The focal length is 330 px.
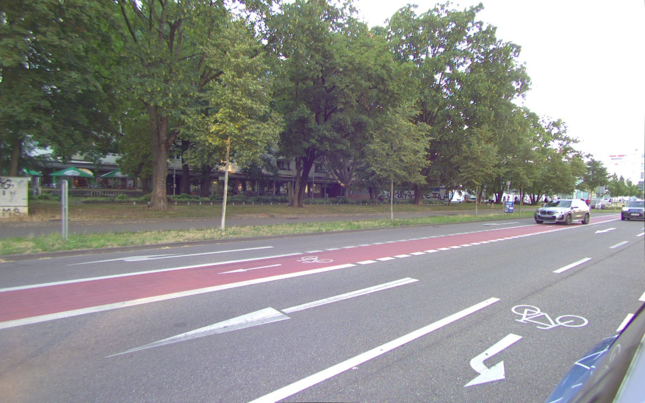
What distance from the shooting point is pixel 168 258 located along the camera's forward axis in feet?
26.1

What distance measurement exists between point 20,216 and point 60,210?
1.79 metres

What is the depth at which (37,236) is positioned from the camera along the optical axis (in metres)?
9.56

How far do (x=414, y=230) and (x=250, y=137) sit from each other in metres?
8.45

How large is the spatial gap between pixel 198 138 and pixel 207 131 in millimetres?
465

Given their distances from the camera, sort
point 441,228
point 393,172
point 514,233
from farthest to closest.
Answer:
point 393,172
point 441,228
point 514,233

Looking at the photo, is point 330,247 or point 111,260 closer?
point 111,260

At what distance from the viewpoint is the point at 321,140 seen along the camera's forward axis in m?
17.8

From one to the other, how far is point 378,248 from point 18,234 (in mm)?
11058

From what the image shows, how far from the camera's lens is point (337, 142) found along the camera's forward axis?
18.1m

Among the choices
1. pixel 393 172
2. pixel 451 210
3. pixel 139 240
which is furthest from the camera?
pixel 451 210

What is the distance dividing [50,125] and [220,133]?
16.7 feet

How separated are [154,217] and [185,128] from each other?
4.54 meters

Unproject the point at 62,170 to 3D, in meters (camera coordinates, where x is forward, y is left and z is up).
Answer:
(35.14, 26.90, 2.81)

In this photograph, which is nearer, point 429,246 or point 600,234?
point 429,246

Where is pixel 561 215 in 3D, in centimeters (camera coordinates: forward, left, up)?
(2060, -1503, -106)

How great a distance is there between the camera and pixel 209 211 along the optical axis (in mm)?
18050

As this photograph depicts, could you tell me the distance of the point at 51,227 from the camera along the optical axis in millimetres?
12019

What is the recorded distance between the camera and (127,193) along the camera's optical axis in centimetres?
3139

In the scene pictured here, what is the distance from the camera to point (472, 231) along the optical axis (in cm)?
1514

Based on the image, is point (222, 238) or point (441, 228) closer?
point (222, 238)

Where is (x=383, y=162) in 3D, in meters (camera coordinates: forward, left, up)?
(18.46, -3.60, 1.90)

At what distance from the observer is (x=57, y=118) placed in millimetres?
11545
